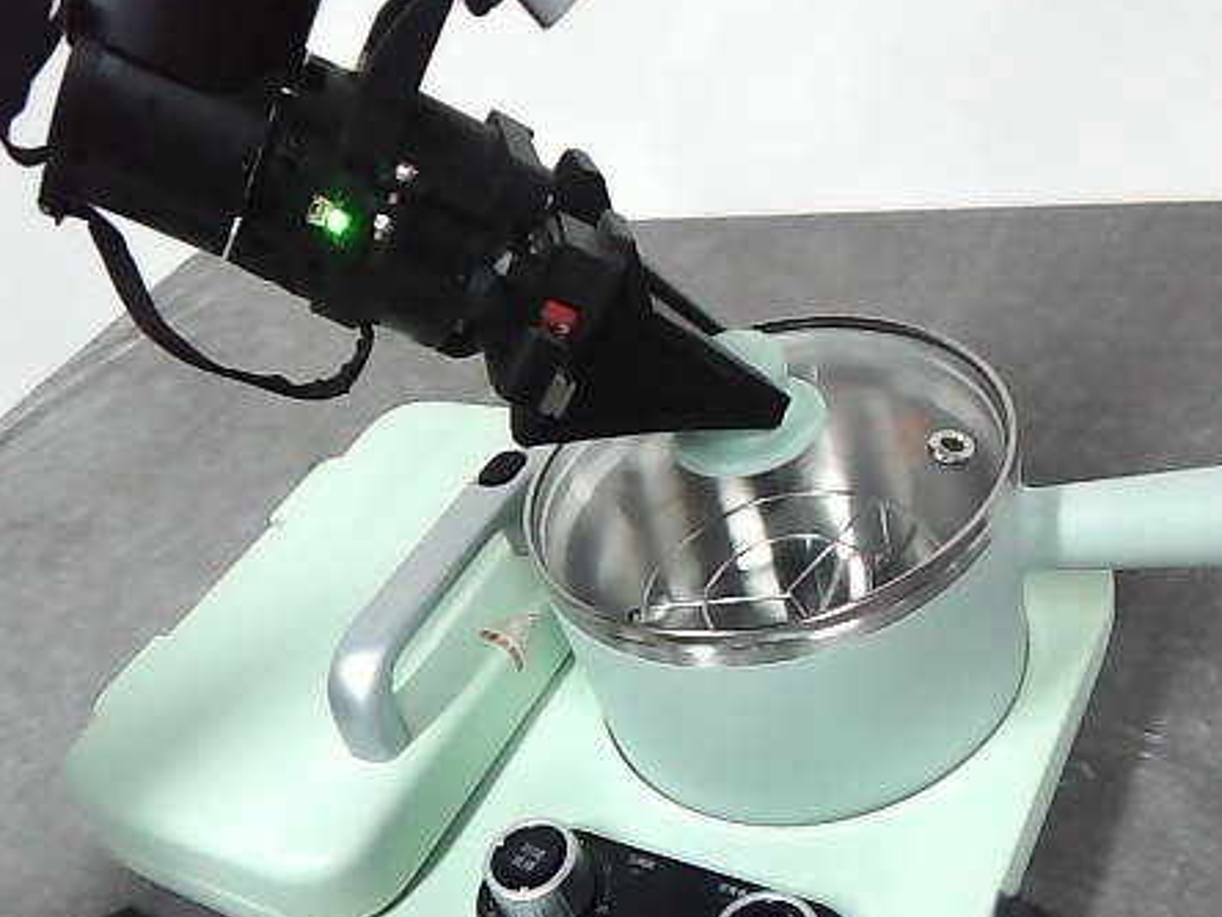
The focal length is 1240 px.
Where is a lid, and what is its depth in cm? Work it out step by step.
Position in the image: (909, 444)
Endpoints: (544, 575), (1012, 404)
Apparent span = sqrt((1012 - 544)**2 + (575 - 404)**2) = 498 px
Physical span ~ 15.3 cm
Distance = focal length * physical span / apparent span = 1240 * 15.3 / 498 = 38.1 cm
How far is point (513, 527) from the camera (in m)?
0.472
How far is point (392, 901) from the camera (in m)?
0.437
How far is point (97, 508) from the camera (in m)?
0.814
